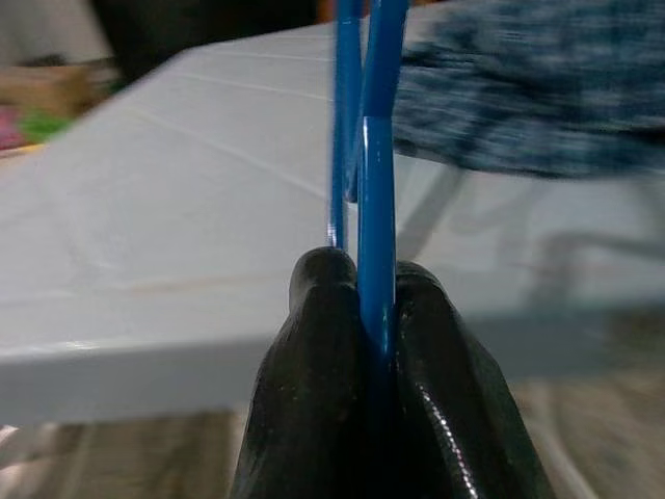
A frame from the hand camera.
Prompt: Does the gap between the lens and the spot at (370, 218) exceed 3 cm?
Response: Yes

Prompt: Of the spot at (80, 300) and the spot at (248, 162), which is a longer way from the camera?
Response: The spot at (248, 162)

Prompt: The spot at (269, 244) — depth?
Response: 18.6 cm

